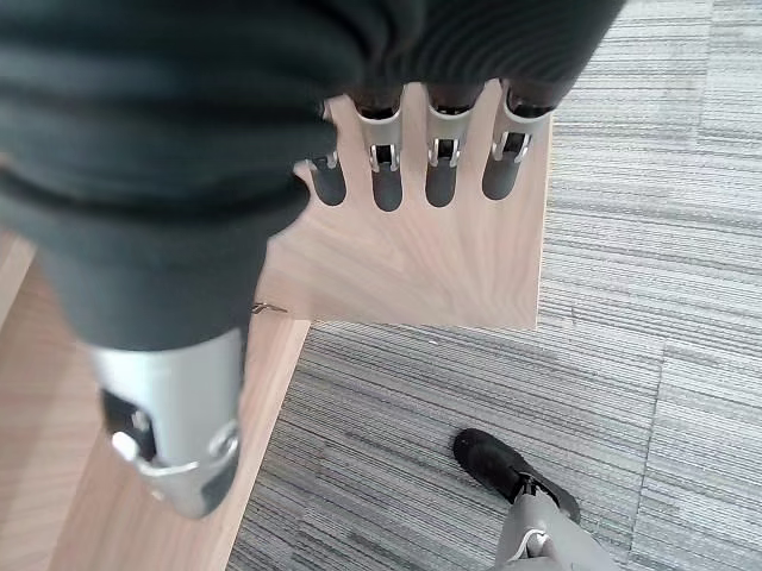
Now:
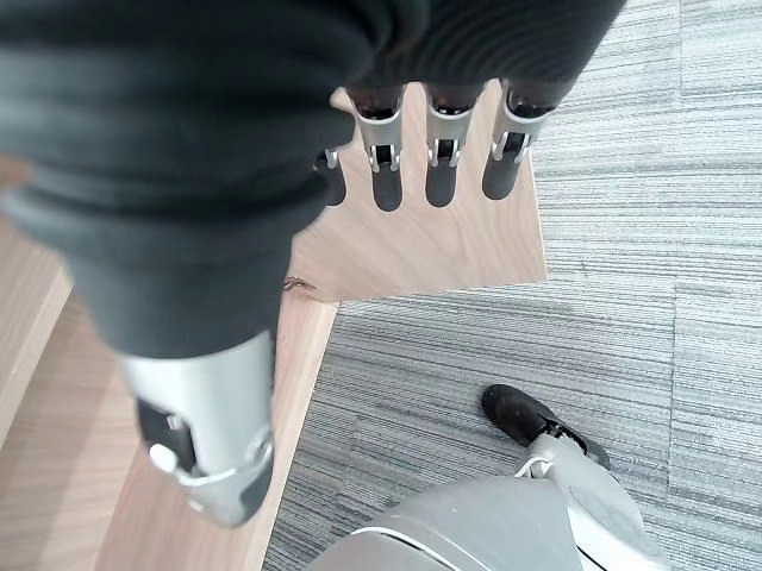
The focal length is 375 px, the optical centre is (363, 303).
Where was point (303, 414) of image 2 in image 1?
[268, 434]
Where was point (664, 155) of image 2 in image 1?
[672, 201]
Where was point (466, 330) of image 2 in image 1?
[445, 364]
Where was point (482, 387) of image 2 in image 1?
[457, 428]
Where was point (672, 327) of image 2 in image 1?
[655, 392]
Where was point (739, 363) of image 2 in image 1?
[717, 438]
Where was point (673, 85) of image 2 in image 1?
[691, 120]
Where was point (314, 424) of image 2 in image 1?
[280, 445]
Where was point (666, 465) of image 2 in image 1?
[630, 532]
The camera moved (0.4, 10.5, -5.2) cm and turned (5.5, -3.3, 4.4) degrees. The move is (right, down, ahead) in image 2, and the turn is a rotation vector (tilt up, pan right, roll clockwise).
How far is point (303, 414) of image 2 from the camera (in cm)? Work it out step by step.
Match in image 1: (268, 434)
Lens distortion: small
Corrected for the turn = (268, 434) rotated by (-5.5, 3.3, -4.4) degrees = (299, 480)
Disparity in y = 480 - 414 = 66 px
Pixels from centre = 480 - 303 = 177 px
Depth = (focal length * move down - pixels from centre * move ahead) / disparity = (375 * 10.5 - 177 * (-5.2)) / 66 = (3937.5 - (-920.4)) / 66 = 4857.9 / 66 = 73.6 cm
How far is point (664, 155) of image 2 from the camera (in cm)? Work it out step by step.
Match in image 1: (672, 201)
Lens distortion: small
Corrected for the turn = (672, 201) rotated by (-5.5, 3.3, -4.4) degrees = (694, 210)
Disparity in y = 210 - 155 = 55 px
Pixels from centre = 210 - 303 = -93 px
Depth = (focal length * move down - pixels from centre * move ahead) / disparity = (375 * 10.5 - (-93) * (-5.2)) / 55 = (3937.5 - 483.6) / 55 = 3453.9 / 55 = 62.8 cm
